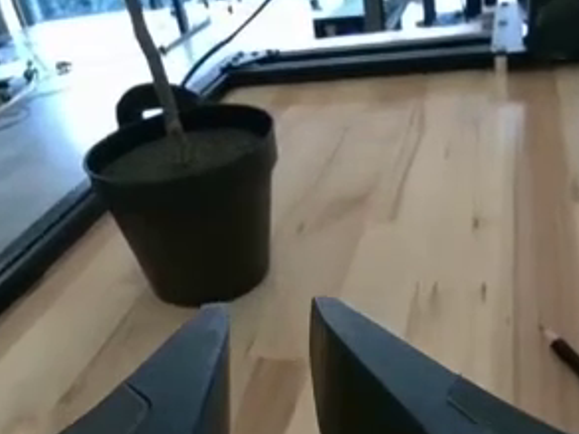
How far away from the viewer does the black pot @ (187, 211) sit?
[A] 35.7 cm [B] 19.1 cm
A

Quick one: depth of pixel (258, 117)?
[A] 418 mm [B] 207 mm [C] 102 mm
A

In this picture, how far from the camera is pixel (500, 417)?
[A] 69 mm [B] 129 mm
A

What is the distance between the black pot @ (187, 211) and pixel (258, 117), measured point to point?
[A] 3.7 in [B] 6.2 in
A

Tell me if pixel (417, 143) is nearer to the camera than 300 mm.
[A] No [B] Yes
A

